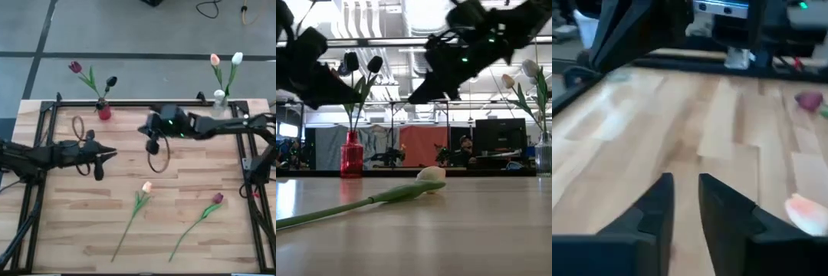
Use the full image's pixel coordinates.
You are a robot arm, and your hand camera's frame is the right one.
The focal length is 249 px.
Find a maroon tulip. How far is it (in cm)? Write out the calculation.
Pixel: (810, 100)
Edge pixels: (808, 90), (808, 111)
Apparent size = 111 - 90 = 21 px
Physical size ≈ 3.9 cm
Depth = focal length * physical size / apparent size = 249 * 3.9 / 21 = 46.2 cm
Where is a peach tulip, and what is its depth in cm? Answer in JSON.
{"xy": [810, 213], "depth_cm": 24.1}
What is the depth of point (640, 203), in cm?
7.5
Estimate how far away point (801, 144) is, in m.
0.379
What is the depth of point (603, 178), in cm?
32.4
